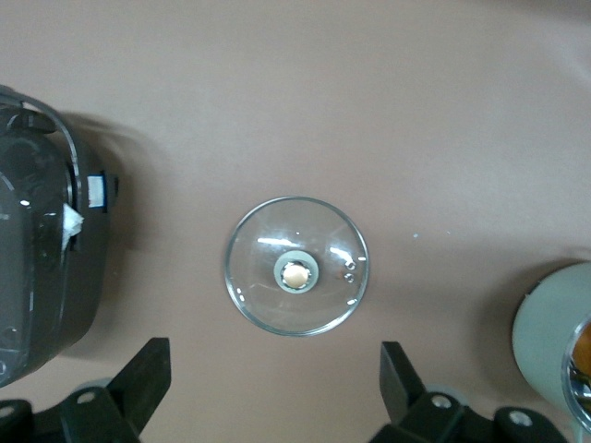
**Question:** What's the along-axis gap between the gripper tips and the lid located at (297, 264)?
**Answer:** 38.9cm

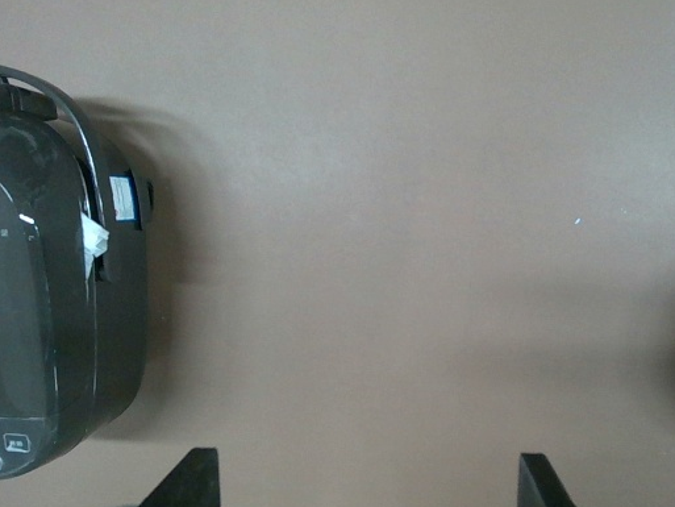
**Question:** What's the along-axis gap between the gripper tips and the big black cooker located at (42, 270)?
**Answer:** 27.1cm

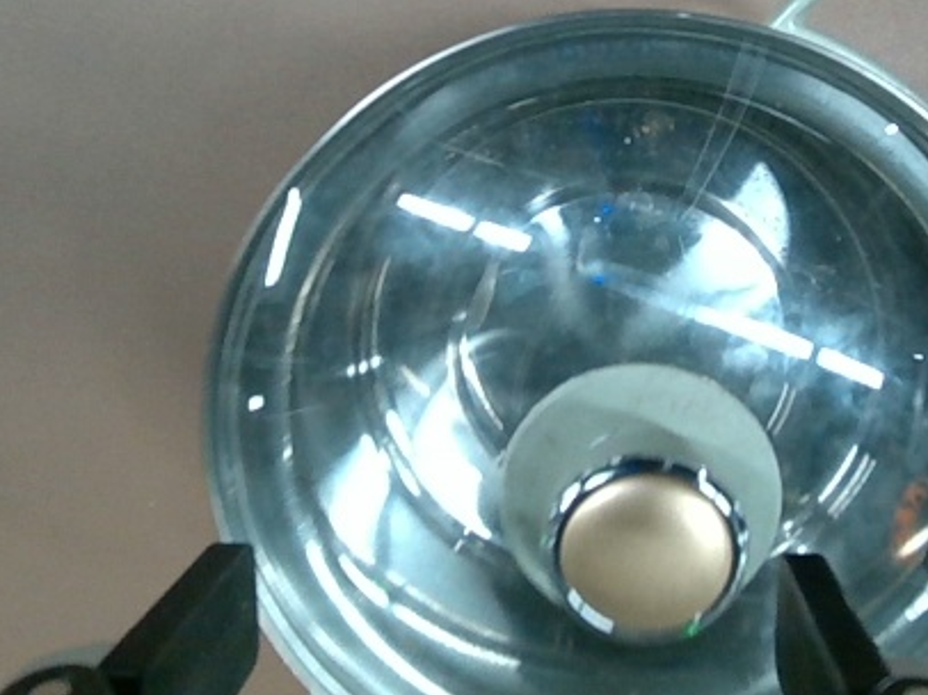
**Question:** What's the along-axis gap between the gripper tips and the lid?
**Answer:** 17.2cm

